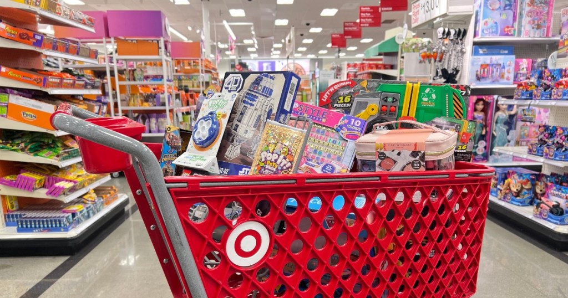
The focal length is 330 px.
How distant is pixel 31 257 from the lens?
8.83 feet

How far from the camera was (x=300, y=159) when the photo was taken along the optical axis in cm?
114

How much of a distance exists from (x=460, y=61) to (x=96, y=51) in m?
4.05

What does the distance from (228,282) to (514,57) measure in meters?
4.37

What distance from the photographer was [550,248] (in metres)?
2.80

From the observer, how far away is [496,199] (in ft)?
11.6

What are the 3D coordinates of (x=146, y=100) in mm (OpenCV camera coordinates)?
(-2210, -781, 5348)

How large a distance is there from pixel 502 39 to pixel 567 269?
2511mm

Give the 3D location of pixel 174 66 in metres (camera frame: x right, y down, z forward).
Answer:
(-2.66, -2.01, 8.05)

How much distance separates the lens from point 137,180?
961 mm

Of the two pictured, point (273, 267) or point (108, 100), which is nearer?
point (273, 267)

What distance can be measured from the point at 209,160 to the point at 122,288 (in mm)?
1596

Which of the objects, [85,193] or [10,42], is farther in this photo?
[85,193]

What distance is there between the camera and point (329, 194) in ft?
3.16

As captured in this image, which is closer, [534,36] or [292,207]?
[292,207]

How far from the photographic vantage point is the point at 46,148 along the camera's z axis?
2693 mm

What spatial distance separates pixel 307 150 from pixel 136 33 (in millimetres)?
4767

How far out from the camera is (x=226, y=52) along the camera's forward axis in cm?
2328

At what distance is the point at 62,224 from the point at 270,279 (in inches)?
98.7

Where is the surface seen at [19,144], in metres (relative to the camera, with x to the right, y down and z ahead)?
(-2.10, -0.03, 2.63)

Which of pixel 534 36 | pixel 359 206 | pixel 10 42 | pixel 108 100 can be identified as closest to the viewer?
pixel 359 206

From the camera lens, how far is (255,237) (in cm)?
92

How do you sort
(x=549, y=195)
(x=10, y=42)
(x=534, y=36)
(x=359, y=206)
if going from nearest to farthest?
(x=359, y=206)
(x=10, y=42)
(x=549, y=195)
(x=534, y=36)
